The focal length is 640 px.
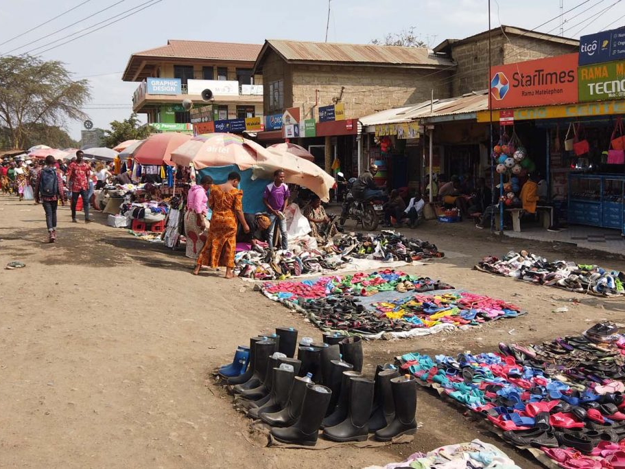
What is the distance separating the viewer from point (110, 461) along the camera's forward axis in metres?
4.30

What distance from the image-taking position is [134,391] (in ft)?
18.1

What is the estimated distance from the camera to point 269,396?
524 cm

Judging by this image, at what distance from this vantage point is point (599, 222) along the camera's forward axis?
14849mm

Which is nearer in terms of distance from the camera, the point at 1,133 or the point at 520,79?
the point at 520,79

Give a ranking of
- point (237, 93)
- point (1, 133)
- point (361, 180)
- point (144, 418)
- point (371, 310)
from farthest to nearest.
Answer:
point (1, 133)
point (237, 93)
point (361, 180)
point (371, 310)
point (144, 418)

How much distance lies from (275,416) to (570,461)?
214 centimetres

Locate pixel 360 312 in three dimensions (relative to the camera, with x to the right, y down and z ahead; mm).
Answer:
(636, 1026, 8508)

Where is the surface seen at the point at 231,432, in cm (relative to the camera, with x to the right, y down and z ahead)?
(-62, 152, 495)

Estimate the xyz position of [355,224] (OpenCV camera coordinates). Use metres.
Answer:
(1.25, -0.30, 18.64)

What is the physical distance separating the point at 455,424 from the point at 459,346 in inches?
84.1

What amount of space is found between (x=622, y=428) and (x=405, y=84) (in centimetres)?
2494

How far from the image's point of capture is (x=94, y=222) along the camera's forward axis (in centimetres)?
1787

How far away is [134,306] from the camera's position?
8365 mm

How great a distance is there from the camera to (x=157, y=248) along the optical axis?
13862 millimetres

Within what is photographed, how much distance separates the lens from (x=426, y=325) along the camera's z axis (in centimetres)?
802

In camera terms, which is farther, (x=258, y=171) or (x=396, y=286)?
(x=258, y=171)

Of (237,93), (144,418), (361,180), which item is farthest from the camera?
(237,93)

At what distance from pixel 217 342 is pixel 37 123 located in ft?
202

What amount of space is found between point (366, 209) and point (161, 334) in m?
10.8

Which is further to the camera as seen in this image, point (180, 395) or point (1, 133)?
point (1, 133)

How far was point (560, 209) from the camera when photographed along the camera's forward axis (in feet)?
52.0

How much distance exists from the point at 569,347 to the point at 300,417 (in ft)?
11.5
